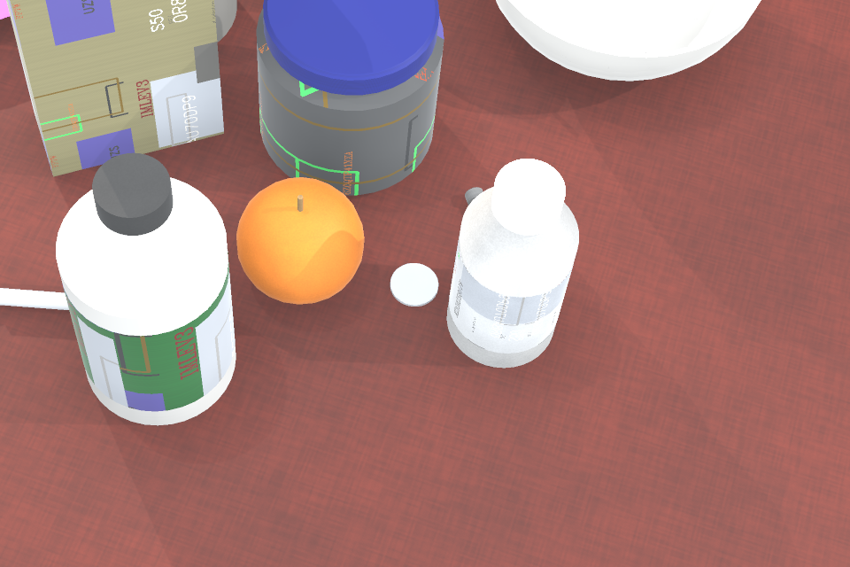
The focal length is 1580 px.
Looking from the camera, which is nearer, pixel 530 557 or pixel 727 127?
pixel 530 557

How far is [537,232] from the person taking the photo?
662mm

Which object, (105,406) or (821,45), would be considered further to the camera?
(821,45)

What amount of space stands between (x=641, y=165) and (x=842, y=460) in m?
0.181

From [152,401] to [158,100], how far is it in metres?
0.153

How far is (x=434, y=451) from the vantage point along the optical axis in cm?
72.2

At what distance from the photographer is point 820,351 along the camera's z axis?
0.761 m

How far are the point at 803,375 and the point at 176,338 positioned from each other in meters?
0.301

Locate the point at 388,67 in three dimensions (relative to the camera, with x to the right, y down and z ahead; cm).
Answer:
(-1.6, -9.7, 70.8)

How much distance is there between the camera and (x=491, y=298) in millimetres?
692

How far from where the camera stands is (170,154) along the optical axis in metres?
0.793

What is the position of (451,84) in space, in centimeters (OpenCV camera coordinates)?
(1.4, -10.4, 82.6)

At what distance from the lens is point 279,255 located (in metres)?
0.713

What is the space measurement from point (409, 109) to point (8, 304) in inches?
8.21

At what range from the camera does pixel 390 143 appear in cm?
75.0

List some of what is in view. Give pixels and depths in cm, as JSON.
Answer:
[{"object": "jar", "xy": [349, 88], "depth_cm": 71.1}, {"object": "coin", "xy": [413, 284], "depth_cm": 76.2}]

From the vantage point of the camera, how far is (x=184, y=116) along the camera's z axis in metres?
0.777

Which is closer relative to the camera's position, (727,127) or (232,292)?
(232,292)
